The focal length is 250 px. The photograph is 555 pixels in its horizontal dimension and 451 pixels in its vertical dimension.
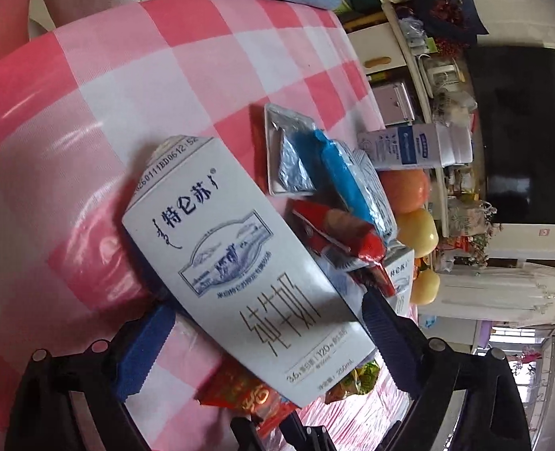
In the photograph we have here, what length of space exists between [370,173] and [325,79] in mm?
110

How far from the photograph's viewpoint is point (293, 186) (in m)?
0.16

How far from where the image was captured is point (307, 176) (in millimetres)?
169

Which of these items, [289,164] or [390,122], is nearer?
[289,164]

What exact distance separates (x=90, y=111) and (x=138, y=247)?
6.7 centimetres

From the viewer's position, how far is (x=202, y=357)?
0.12m

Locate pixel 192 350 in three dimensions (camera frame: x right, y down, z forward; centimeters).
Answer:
(-4.6, 6.9, 11.8)

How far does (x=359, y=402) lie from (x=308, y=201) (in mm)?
370

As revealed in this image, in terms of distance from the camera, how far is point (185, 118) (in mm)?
114

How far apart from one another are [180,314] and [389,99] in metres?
1.30

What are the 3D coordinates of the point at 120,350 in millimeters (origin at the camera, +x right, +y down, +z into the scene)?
(-53, 43, 64)

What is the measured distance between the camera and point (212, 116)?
4.94 inches

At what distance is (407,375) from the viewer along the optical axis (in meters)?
0.06

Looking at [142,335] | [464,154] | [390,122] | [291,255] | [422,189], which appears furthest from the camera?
[390,122]

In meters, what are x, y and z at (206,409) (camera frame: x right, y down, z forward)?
(-0.044, 0.118, 0.121)

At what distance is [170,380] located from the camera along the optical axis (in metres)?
0.10

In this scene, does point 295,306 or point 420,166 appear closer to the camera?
point 295,306

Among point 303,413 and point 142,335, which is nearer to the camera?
point 142,335

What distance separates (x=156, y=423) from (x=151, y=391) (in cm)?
2.7

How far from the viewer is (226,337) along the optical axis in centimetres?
9.4

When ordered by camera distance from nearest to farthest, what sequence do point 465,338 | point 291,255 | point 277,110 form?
point 291,255
point 277,110
point 465,338

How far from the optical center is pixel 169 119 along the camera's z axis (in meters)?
0.11

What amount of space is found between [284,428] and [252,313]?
0.14 metres
